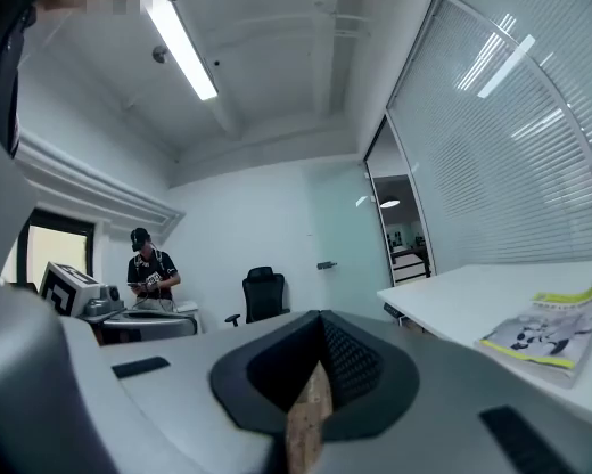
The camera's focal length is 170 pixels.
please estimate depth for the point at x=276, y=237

Maybe 2.09 m.

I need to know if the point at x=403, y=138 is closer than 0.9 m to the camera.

no

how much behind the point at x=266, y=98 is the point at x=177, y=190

by 0.35 m

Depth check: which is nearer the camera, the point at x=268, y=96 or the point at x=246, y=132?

The point at x=268, y=96 is closest.

